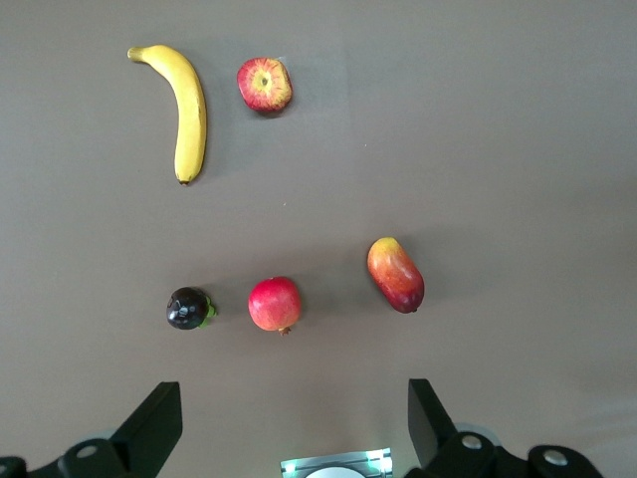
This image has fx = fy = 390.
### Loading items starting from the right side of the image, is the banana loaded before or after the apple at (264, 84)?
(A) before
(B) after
(B) after

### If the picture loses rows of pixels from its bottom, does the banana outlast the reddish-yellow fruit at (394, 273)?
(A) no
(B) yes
(B) yes

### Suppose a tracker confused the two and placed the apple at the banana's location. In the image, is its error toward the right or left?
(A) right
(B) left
(B) left

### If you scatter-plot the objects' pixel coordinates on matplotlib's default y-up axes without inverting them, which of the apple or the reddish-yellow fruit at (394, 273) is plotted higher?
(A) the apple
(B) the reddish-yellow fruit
(B) the reddish-yellow fruit

